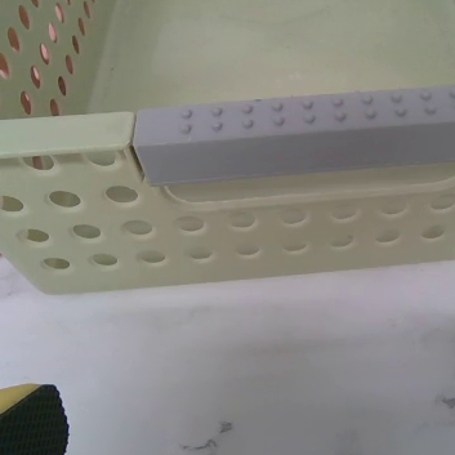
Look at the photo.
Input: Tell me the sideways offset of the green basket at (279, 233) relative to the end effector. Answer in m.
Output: 0.009 left
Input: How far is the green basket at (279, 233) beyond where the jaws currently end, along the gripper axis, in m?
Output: 0.072
